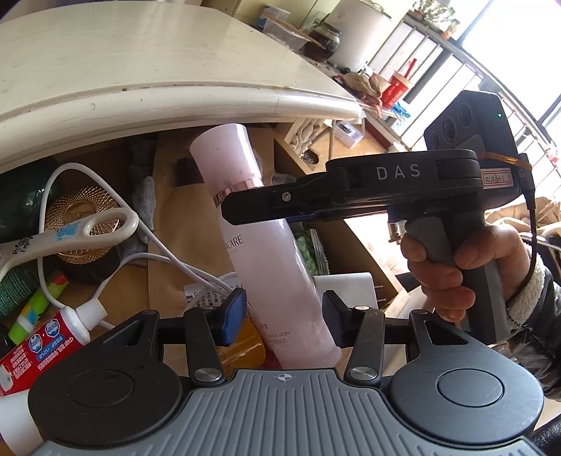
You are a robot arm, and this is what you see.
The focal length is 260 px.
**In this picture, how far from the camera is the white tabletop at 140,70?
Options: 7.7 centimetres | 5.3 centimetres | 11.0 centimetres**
11.0 centimetres

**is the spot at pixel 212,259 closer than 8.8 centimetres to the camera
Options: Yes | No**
No

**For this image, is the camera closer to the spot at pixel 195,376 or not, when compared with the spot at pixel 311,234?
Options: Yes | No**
Yes

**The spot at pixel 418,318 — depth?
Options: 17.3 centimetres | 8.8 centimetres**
8.8 centimetres

